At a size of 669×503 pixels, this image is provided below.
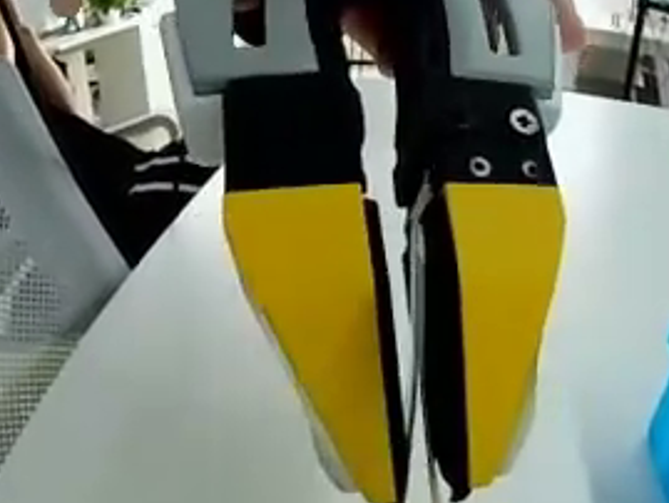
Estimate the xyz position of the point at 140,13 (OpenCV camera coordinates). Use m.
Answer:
(-1.445, -1.728, 3.358)

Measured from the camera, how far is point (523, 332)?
0.237 feet

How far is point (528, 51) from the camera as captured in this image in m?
0.091

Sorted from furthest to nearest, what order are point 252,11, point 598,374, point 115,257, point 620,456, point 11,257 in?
point 115,257 > point 11,257 > point 598,374 > point 620,456 > point 252,11

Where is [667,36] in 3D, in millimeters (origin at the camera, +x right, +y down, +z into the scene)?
(1268, -913, 1663)

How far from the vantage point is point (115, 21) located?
3180 mm

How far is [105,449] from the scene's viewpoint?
18.0cm

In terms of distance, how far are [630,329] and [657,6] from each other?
1769 millimetres

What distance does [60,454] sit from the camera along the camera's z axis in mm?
178

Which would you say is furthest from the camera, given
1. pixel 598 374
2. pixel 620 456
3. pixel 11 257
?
pixel 11 257

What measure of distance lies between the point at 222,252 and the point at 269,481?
16.2cm

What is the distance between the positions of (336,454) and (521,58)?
7.7cm

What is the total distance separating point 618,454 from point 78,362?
0.236 meters

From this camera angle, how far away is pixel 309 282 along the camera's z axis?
0.236 feet

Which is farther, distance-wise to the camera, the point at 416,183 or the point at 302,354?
the point at 416,183

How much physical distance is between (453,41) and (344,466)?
7.5 centimetres

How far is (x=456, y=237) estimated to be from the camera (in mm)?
75

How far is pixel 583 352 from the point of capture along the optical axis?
0.212 meters

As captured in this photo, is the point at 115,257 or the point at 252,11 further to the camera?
the point at 115,257

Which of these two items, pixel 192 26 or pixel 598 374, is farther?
pixel 598 374

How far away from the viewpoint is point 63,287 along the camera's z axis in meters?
0.261

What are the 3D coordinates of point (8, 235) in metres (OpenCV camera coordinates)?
(-0.173, -0.014, 0.240)
